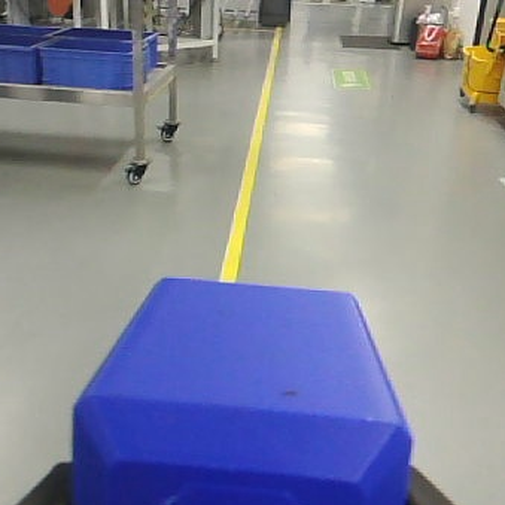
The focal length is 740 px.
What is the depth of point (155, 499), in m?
0.09
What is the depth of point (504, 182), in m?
3.54
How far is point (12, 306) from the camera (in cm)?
227.0
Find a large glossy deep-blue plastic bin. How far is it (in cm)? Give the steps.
Position in the image: (243, 435)
Endpoints: (73, 493), (404, 504)
Apparent span = √((404 - 73)² + (504 - 493)²) = 331 px
True span ≈ 4.5 cm
Distance = focal length · true span / apparent span = 740 · 4.5 / 331 = 10.1 cm
